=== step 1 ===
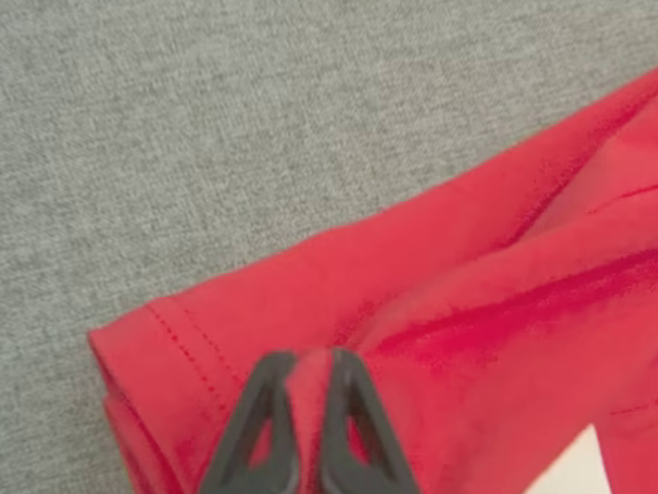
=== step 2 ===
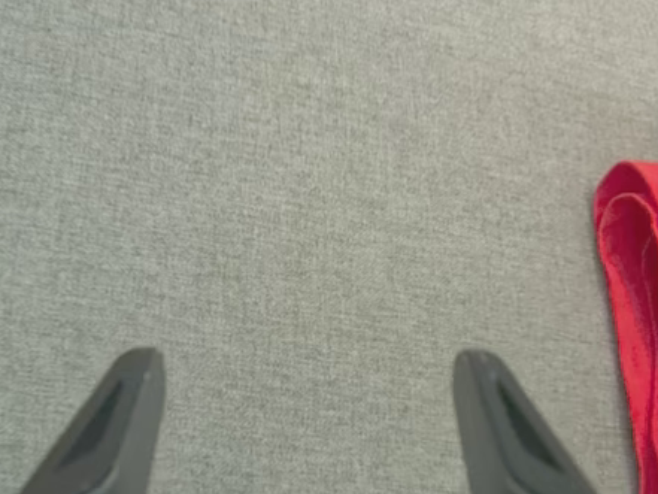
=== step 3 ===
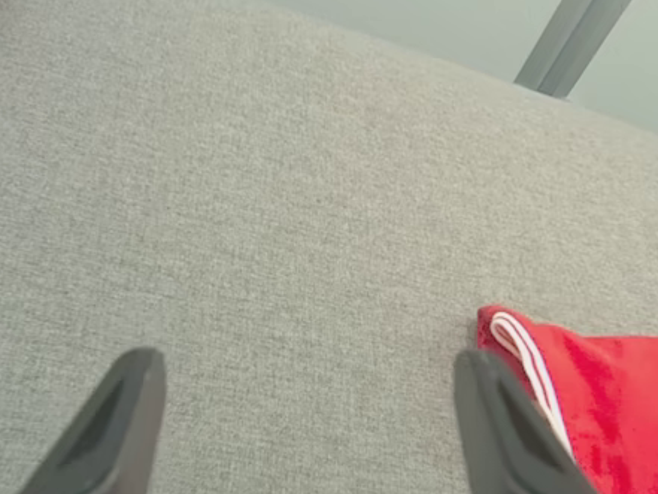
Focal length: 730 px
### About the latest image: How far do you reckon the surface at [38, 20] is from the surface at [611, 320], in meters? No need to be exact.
0.32 m

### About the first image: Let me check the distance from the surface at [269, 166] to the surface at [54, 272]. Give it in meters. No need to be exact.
0.05 m

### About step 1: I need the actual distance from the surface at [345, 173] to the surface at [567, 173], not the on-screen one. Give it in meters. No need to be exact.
0.05 m

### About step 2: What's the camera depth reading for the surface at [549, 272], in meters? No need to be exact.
0.24 m

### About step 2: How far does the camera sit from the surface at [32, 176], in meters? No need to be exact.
0.19 m

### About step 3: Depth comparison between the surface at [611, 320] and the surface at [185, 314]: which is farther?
the surface at [611, 320]

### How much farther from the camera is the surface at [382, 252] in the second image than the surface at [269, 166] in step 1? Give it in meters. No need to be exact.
0.05 m

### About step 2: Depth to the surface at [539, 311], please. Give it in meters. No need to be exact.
0.23 m

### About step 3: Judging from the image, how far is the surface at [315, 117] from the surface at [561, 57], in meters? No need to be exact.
0.56 m

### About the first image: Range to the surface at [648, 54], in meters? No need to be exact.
0.21 m

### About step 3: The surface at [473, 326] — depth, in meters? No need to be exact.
0.31 m

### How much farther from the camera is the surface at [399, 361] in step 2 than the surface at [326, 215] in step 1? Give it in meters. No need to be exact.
0.04 m

